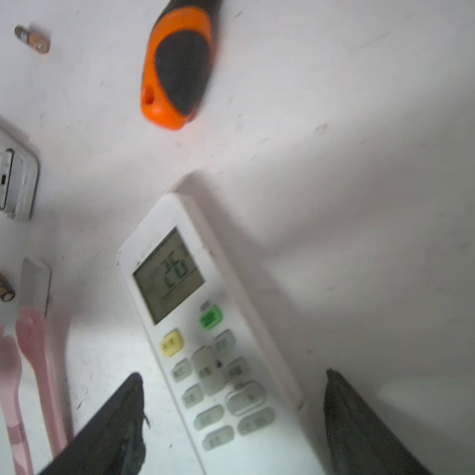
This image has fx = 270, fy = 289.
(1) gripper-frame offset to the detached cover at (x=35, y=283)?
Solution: left: 16.4 cm, down: 4.7 cm, forward: 12.0 cm
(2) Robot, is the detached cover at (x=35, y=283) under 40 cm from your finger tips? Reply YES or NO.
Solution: YES
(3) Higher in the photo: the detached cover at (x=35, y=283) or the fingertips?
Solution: the detached cover at (x=35, y=283)
